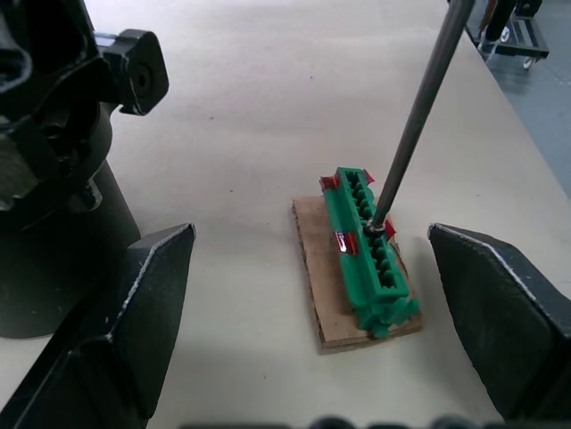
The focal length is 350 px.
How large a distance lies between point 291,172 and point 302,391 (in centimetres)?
7.2

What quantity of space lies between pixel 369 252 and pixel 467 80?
126 millimetres

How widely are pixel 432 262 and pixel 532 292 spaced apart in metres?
0.039

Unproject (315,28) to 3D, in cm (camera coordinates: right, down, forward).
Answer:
(1.9, -11.2, 21.0)

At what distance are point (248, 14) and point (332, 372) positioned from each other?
0.222m

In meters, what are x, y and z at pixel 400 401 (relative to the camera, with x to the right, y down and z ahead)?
(0.026, 0.042, 0.077)

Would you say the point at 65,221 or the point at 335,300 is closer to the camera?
the point at 65,221

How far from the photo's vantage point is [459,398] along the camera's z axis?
7.7 centimetres

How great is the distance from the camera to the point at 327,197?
10.4 centimetres

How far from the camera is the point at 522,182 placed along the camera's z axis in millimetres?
119

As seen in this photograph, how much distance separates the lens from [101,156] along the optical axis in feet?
0.219

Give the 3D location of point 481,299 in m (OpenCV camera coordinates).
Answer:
(0.041, 0.018, 0.072)

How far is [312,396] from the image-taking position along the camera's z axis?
77 millimetres

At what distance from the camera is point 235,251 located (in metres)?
0.102

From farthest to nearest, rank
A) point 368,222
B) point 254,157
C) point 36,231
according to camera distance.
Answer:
point 254,157, point 368,222, point 36,231

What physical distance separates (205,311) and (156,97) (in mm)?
53

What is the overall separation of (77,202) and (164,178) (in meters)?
0.057

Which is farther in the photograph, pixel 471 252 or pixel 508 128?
pixel 508 128

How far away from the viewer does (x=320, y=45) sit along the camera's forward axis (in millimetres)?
193

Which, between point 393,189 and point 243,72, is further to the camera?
point 243,72

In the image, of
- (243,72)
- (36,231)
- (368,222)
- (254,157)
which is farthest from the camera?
(243,72)

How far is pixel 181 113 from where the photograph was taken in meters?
0.149

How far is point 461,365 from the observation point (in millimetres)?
82
